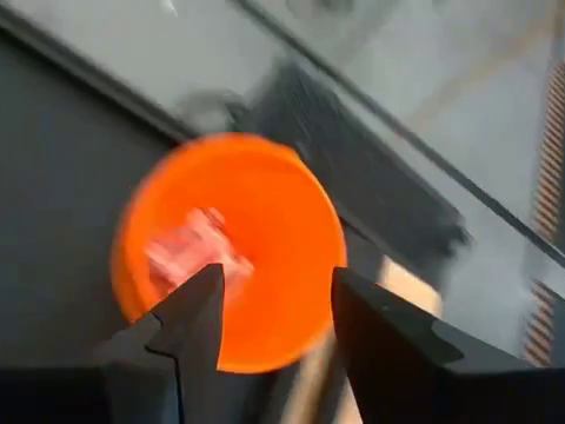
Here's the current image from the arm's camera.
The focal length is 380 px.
<question>Is the orange bucket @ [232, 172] on the gripper's line, within 0.01 m?</question>
<answer>nope</answer>
<question>What advance is still needed to bring the fingertips level with the orange bucket?</question>
<answer>approximately 0.186 m</answer>
